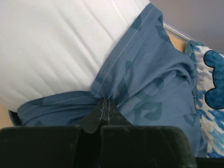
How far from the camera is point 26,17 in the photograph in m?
0.117

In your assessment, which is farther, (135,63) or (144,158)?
(135,63)

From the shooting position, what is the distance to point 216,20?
48.3 centimetres

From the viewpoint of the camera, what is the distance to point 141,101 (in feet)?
0.492

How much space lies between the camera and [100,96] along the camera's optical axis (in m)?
0.143

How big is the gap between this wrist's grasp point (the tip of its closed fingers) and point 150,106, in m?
0.049

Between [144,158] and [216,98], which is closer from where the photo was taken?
[144,158]

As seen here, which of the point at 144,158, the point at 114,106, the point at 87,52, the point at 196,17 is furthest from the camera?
the point at 196,17

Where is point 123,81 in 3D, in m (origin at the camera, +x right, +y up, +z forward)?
(0.011, 0.005, 0.145)

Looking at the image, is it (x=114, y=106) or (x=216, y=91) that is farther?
(x=216, y=91)

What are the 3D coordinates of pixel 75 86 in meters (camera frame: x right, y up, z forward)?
(-0.038, 0.000, 0.142)

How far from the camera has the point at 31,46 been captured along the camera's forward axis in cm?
12.3

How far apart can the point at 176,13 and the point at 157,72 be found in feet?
1.423

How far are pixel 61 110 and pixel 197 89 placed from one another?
0.543m

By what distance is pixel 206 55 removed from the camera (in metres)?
0.523

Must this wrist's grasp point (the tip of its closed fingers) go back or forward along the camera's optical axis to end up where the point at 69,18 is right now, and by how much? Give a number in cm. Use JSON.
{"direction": "back", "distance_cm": 2.4}

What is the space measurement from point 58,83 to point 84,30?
5.9cm

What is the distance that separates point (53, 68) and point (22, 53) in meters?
0.029

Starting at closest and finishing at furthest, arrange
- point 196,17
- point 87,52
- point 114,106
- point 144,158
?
point 144,158, point 114,106, point 87,52, point 196,17

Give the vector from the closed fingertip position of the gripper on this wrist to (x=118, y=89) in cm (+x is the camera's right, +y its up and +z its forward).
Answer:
(1.2, 1.3, -0.6)

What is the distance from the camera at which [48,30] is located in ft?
0.406

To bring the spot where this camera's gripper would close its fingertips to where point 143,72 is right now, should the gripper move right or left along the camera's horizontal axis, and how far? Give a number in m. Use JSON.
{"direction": "right", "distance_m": 0.040}

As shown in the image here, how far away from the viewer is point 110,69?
0.141 m

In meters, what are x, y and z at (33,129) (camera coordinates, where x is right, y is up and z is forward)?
(-0.020, -0.011, 0.034)

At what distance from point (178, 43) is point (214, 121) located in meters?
0.324

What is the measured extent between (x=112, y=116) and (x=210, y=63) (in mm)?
569

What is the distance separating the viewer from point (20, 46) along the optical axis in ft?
0.396
